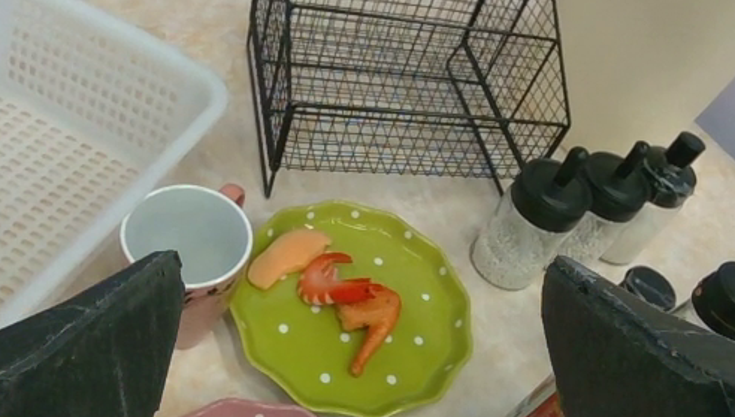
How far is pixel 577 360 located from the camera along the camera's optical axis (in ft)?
0.411

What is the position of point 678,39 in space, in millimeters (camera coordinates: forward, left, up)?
(594, -288, 156)

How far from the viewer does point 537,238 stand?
0.530 metres

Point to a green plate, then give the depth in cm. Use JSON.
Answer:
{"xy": [417, 346], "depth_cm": 51.2}

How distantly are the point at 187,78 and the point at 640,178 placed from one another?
38.9 cm

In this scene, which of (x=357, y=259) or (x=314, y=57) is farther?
(x=314, y=57)

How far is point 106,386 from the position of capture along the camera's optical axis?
4.21 inches

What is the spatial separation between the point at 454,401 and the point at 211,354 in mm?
187

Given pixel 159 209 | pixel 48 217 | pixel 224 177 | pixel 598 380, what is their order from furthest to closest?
1. pixel 224 177
2. pixel 48 217
3. pixel 159 209
4. pixel 598 380

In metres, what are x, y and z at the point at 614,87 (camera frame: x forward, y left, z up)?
(0.660, -0.253, 0.124)

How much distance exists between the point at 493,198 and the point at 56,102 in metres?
0.422

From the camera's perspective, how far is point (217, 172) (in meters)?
0.580

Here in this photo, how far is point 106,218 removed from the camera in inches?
15.41

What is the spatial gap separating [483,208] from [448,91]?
0.172m

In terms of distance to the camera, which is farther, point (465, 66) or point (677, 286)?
point (465, 66)

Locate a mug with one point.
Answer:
(187, 241)

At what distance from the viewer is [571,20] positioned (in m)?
0.668

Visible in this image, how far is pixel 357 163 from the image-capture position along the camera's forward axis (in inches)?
24.94

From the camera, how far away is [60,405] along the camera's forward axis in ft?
0.299
